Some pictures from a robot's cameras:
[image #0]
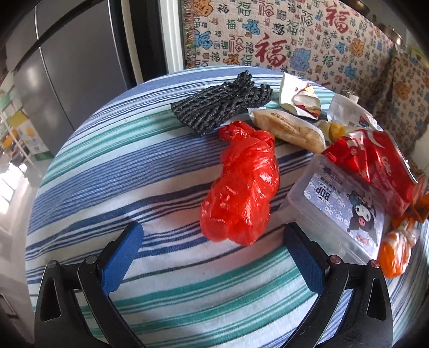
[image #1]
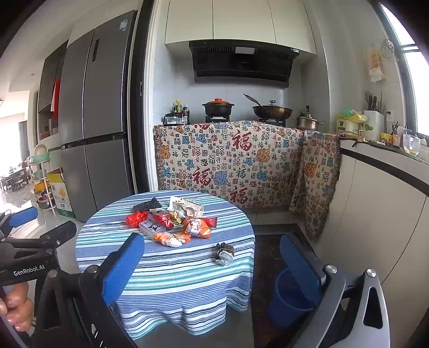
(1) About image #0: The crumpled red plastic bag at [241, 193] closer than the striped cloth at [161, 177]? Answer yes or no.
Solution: Yes
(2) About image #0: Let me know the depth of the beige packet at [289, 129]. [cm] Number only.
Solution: 14.7
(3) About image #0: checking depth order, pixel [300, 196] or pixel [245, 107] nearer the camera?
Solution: pixel [300, 196]
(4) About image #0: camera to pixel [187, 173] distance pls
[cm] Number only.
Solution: 14.0
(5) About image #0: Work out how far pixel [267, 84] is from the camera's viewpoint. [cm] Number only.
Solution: 26.1
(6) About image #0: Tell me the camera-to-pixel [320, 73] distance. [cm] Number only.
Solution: 44.9
